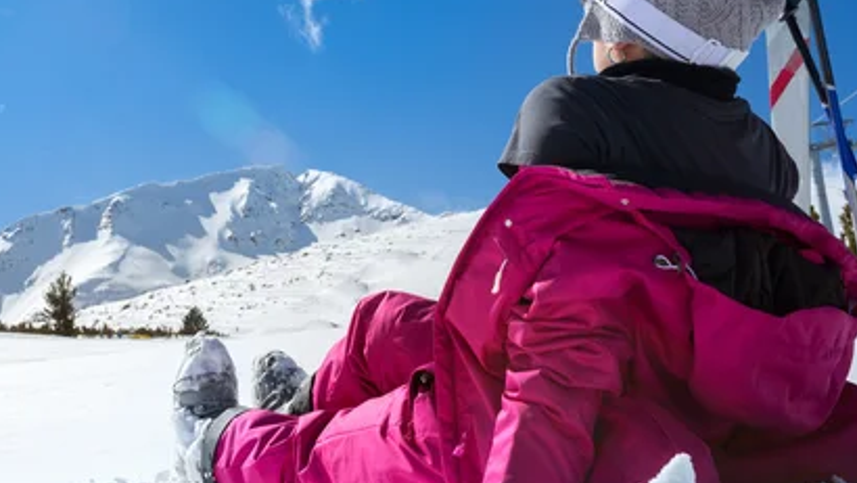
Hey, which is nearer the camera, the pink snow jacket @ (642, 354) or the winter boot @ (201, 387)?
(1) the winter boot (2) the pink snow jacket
2
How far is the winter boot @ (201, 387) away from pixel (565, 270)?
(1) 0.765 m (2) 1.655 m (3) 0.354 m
1
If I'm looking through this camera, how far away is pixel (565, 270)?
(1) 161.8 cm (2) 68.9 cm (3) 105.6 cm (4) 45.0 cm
3
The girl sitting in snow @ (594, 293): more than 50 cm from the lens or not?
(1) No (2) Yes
2
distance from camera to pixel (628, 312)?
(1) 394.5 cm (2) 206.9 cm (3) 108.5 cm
3
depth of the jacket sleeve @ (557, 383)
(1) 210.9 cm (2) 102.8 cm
2
